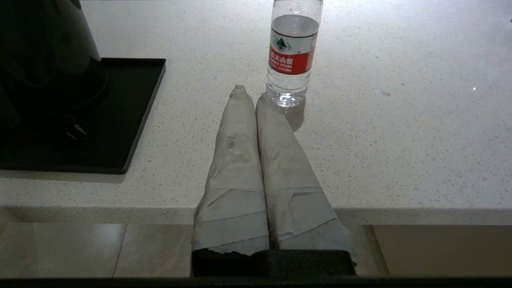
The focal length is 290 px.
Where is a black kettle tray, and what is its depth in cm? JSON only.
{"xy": [0, 144], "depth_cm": 39.3}
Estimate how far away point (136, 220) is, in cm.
34.7
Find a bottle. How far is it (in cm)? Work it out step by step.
Location: (297, 5)
Edges: (271, 29), (317, 35)
Span in the image = sqrt((317 - 271)^2 + (35 - 29)^2) = 46 px
Actual span: about 5.8 cm
Distance from the camera = focal length * actual span / span in the image = 290 * 5.8 / 46 = 36.6 cm
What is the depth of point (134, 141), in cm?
39.0
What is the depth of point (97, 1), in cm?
71.0
